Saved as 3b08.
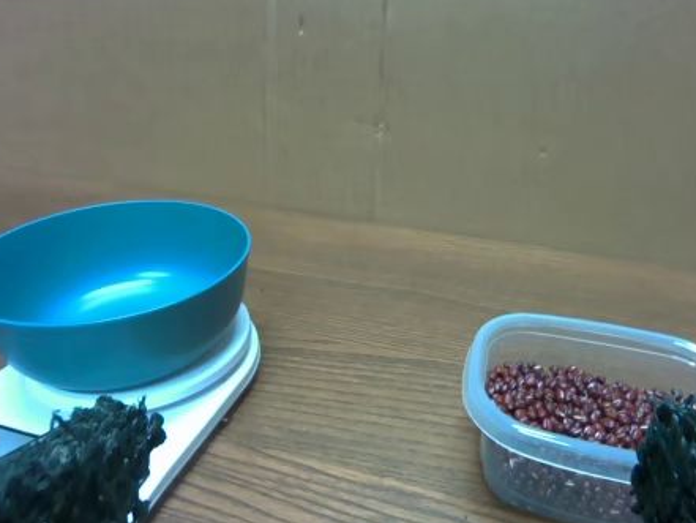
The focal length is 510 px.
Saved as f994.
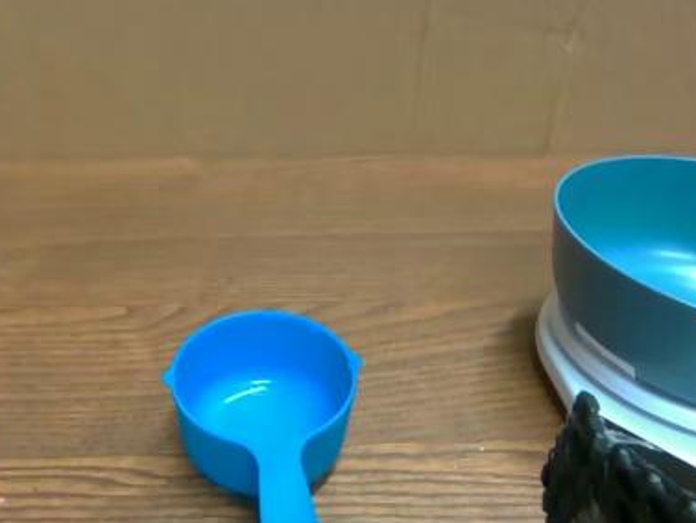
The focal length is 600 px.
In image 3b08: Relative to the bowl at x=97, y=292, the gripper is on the right.
